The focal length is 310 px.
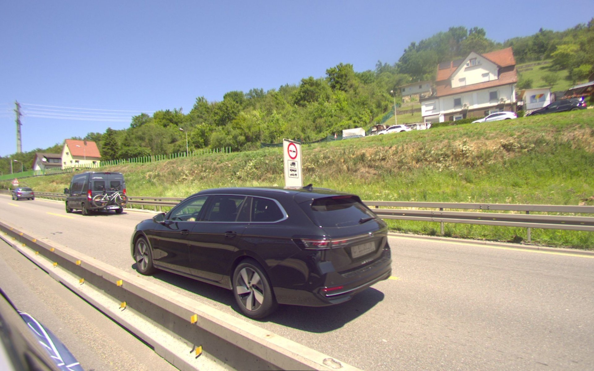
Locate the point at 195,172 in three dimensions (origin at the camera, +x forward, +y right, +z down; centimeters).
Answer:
(4081, -1277, -155)

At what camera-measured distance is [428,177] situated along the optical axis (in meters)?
23.7

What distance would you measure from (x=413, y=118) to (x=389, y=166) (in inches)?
1843

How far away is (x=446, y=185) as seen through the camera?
21813 millimetres

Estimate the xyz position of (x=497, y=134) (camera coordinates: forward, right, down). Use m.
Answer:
(26.29, 17.43, -4.11)

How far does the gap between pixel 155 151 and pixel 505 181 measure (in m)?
77.6

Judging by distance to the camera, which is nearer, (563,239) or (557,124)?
(563,239)

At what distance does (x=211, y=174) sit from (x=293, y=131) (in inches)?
952

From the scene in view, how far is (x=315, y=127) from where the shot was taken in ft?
213

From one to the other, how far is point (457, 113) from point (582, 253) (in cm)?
4686

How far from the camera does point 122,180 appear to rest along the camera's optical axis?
58.4ft

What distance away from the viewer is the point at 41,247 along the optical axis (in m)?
5.83

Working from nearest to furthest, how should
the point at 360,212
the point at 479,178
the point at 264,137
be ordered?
the point at 360,212 < the point at 479,178 < the point at 264,137

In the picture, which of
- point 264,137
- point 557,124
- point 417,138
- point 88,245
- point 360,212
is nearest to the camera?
point 360,212

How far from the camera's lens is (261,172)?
34.1 m

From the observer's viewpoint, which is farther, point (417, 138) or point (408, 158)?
point (417, 138)

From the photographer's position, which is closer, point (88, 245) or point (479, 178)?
point (88, 245)

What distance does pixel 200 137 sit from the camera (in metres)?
71.6

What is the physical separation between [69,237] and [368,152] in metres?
25.9

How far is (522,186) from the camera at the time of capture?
19.8 metres

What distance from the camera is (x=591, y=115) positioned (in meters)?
25.1

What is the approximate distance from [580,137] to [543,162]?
156 inches

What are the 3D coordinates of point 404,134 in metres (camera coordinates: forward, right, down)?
(33.65, 12.26, -5.33)
